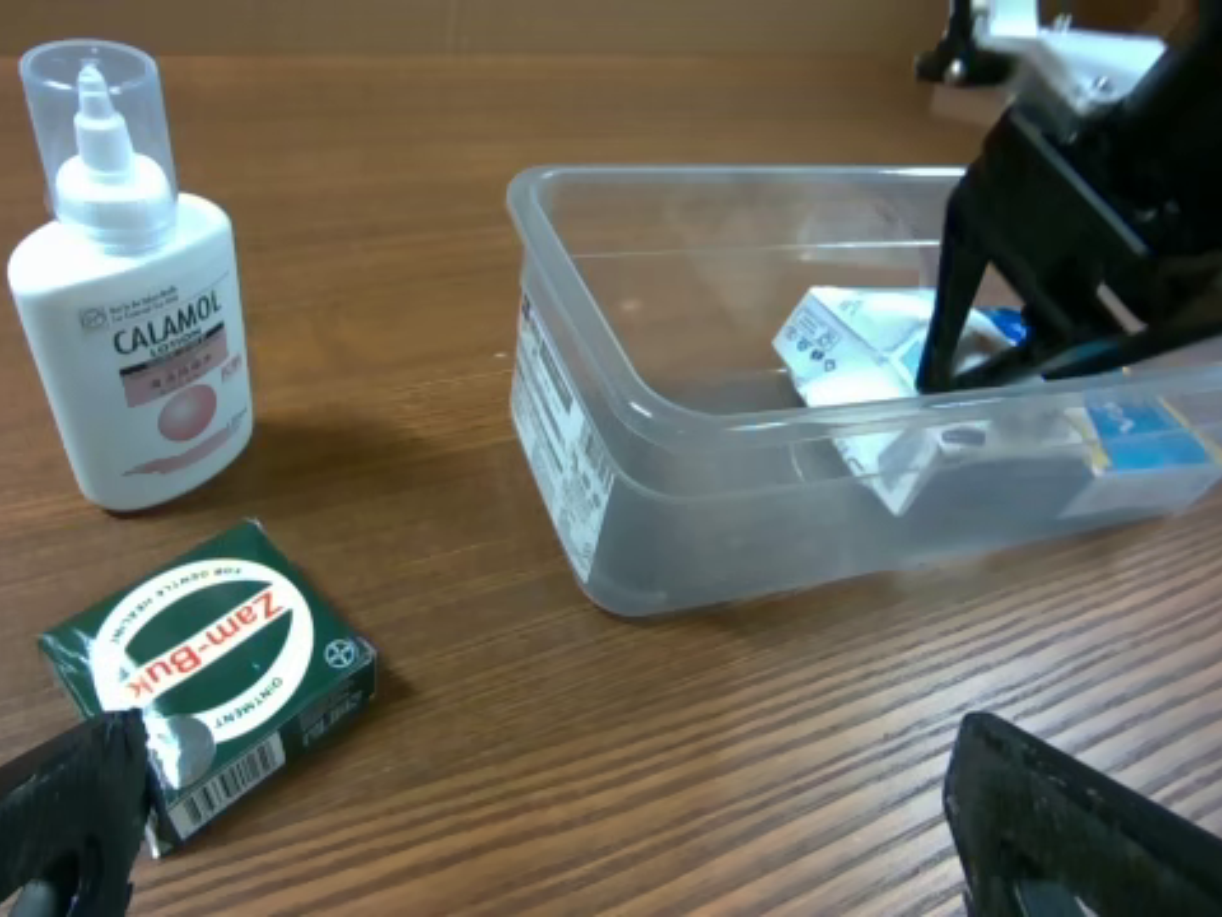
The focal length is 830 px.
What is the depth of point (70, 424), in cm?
24.2
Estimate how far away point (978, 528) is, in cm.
30.1
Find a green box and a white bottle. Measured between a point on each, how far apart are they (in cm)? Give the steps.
Green box: at (215, 648), depth ≈ 21.5 cm
White bottle: at (126, 291), depth ≈ 21.7 cm
Difference across the image ≈ 9.7 cm
Depth difference = 21.7 - 21.5 = 0.2 cm
Distance = √(difference across the image² + depth difference²) = √(9.7² + 0.2²) = 9.7 cm
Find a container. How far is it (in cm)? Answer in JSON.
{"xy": [714, 508], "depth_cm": 23.1}
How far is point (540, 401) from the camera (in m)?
0.281
